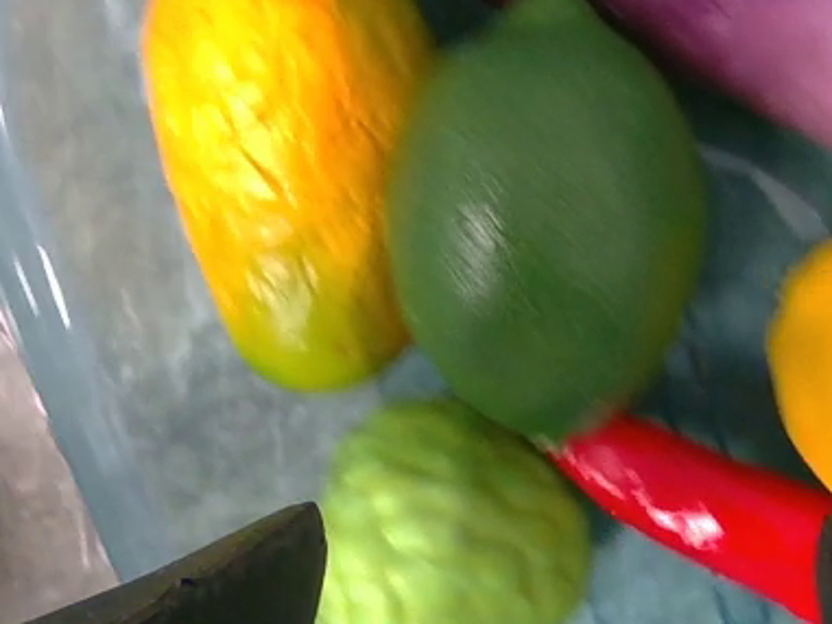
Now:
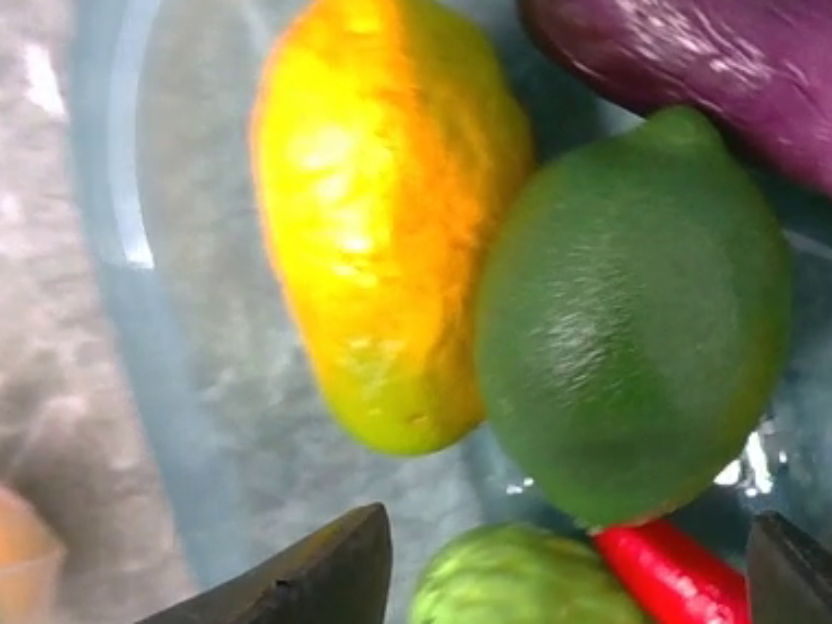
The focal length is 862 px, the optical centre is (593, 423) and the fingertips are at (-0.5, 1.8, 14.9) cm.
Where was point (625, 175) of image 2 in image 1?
[523, 60]
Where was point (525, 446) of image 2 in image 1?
[450, 355]
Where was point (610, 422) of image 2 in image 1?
[530, 315]
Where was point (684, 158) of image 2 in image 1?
[577, 36]
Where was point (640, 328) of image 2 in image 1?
[552, 210]
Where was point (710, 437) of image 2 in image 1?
[631, 321]
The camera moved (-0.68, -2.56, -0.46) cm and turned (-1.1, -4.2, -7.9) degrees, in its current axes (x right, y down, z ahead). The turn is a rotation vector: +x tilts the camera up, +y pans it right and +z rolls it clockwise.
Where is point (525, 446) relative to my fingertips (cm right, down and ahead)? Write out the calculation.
Match in image 1: (450, 355)
Lens distortion: small
Without the rotation = (450, 355) rotated by (1.1, 4.2, 7.9) degrees = (526, 324)
Parallax in y = 324 - 446 = -122 px
Pixels from centre = 324 - 423 = -99 px
Depth = (focal length * move down - pixels from centre * move ahead) / parallax = (862 * (-2.56) - (-99) * (-0.46)) / (-122) = (-2206.72 - 45.54) / (-122) = -2252.26 / (-122) = 18.5 cm
Right of the camera = (x - centre x) * depth / focal length = (525 - 593) * 18.5 / 862 = -1.5 cm
Down from the camera = (y - centre y) * depth / focal length = (446 - 423) * 18.5 / 862 = 0.5 cm
Offset = (right, down, depth) - fingertips = (-1.5, 0.5, 18.5) - (-0.5, 1.8, 14.9) = (-1.0, -1.3, 3.6) cm
Between the fingers? no
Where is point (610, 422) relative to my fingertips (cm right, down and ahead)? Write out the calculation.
Match in image 1: (530, 315)
Lens distortion: small
Without the rotation = (530, 315) rotated by (1.1, 4.2, 7.9) degrees = (610, 295)
Parallax in y = 295 - 422 = -127 px
Pixels from centre = 295 - 423 = -128 px
Depth = (focal length * move down - pixels from centre * move ahead) / parallax = (862 * (-2.56) - (-128) * (-0.46)) / (-127) = (-2206.72 - 58.88) / (-127) = -2265.6 / (-127) = 17.8 cm
Right of the camera = (x - centre x) * depth / focal length = (610 - 593) * 17.8 / 862 = 0.4 cm
Down from the camera = (y - centre y) * depth / focal length = (422 - 423) * 17.8 / 862 = 0.0 cm
Offset = (right, down, depth) - fingertips = (0.4, 0.0, 17.8) - (-0.5, 1.8, 14.9) = (0.9, -1.8, 2.9) cm
Between the fingers? no
